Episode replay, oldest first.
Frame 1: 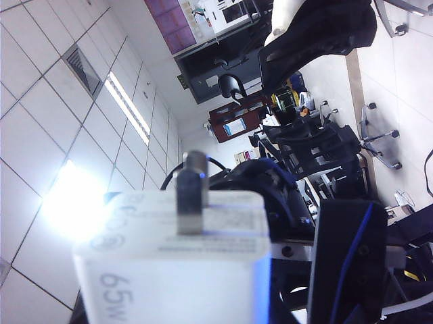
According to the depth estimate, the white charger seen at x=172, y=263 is 0.07 m from the camera.
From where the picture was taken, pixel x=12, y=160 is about 2.29 m away.
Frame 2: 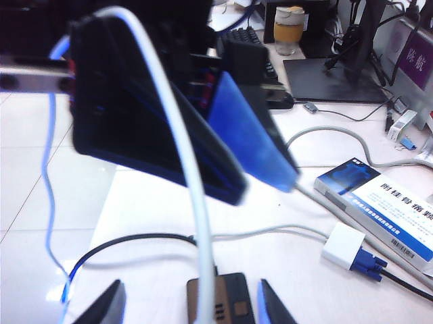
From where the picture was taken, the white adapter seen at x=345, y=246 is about 0.42 m away.
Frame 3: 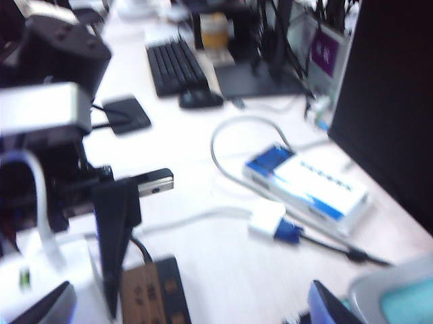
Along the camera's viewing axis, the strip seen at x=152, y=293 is 0.35 m out.
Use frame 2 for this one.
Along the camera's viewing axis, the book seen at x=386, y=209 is 0.46 m out.
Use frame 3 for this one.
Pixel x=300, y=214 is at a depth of 0.48 m.
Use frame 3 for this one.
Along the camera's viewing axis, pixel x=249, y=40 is 1.11 m out.
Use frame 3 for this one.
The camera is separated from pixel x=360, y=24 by 0.25 m.
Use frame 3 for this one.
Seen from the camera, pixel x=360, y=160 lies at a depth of 0.29 m.
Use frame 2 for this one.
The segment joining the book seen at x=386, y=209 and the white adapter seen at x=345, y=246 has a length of 0.10 m.
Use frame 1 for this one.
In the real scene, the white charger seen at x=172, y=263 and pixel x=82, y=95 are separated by 3.97 m, point to point.
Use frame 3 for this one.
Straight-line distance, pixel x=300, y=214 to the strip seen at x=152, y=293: 0.25 m.
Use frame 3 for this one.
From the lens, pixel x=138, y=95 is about 0.82 m away.
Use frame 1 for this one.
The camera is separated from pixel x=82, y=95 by 3.62 m.
